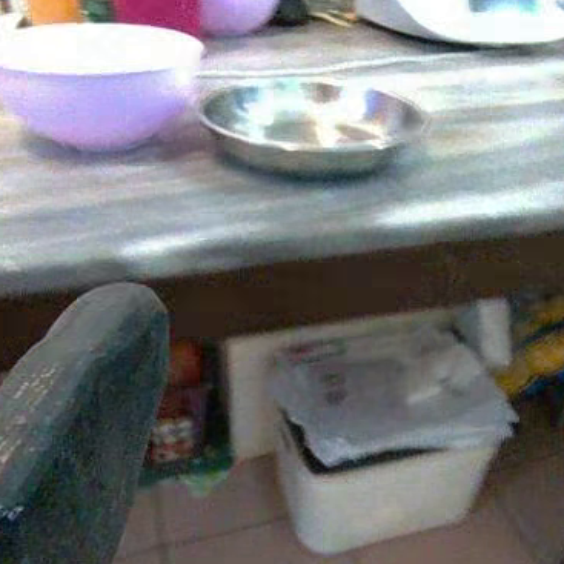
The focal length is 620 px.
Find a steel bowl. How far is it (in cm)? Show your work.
Position in the image: (294, 126)
Endpoints: (208, 128), (423, 128)
Apparent size = 423 − 208 = 215 px
Actual size ≈ 14.8 cm
Depth = focal length × actual size / apparent size = 620 × 14.8 / 215 = 42.7 cm
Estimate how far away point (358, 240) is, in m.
0.356
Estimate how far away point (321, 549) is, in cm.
96.2
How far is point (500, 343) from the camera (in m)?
0.977
